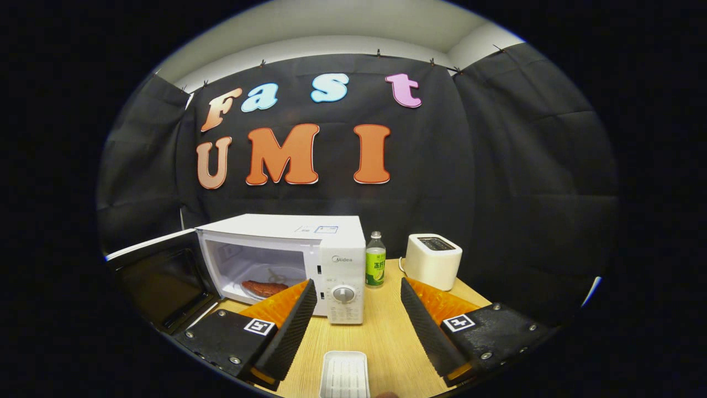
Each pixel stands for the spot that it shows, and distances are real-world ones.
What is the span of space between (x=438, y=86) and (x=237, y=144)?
1.199 meters

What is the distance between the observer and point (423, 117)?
0.768 metres

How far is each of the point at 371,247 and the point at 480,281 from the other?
0.703 meters

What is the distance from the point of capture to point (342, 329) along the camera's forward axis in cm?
30.3

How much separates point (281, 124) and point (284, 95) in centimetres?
20.3

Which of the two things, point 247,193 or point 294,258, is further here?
point 247,193

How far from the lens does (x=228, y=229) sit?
1.128ft

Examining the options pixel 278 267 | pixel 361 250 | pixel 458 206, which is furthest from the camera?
pixel 458 206

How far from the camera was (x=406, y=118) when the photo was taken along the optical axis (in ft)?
2.510

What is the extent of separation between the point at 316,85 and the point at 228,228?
2.797 feet

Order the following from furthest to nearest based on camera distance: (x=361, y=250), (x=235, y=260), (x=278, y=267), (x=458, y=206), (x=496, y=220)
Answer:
(x=458, y=206) > (x=496, y=220) > (x=278, y=267) > (x=235, y=260) > (x=361, y=250)

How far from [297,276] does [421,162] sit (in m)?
0.750

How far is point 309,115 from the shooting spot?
2.392ft

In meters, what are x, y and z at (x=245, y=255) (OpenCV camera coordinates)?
(-0.391, 0.210, 0.519)

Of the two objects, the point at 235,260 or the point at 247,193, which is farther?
the point at 247,193

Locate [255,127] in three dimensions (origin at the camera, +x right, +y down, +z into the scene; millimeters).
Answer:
(-504, -432, 715)

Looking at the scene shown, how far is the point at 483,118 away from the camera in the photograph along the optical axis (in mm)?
667

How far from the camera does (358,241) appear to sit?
1.004 feet

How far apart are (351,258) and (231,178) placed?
818 millimetres

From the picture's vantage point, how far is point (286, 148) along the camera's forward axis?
73.8cm

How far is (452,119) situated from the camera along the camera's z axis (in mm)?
767

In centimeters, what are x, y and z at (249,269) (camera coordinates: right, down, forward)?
(-36.7, 26.2, 49.7)

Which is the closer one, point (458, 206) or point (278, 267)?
point (278, 267)
